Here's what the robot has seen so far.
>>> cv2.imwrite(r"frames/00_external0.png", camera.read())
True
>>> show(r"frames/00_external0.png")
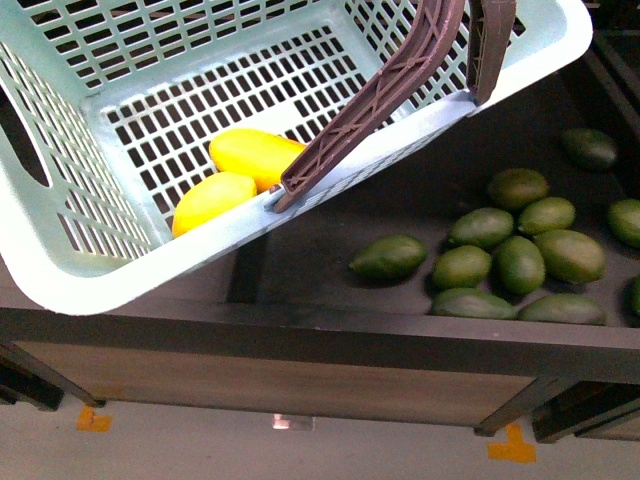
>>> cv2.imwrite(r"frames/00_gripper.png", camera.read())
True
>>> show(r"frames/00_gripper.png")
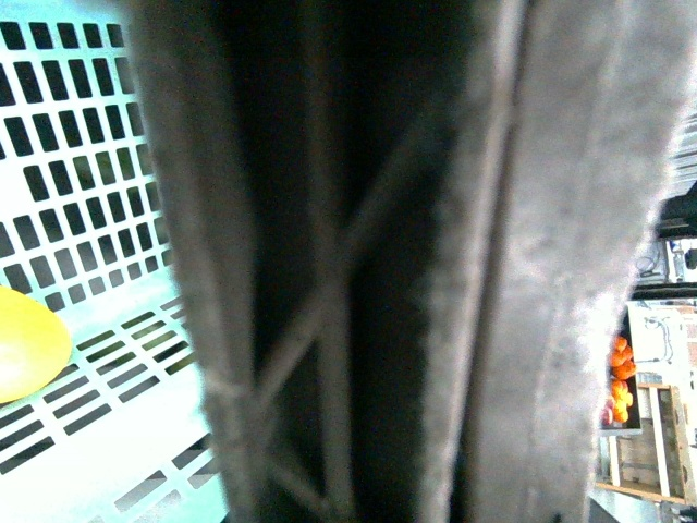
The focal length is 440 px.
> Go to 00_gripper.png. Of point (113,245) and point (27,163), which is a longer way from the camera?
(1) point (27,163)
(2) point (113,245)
(2)
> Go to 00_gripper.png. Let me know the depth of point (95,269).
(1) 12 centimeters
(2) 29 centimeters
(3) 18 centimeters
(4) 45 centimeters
(2)
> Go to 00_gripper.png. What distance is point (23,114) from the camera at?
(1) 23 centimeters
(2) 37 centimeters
(1)
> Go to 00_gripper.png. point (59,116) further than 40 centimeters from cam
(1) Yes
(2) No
(2)
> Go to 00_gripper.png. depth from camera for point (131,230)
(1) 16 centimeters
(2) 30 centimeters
(2)
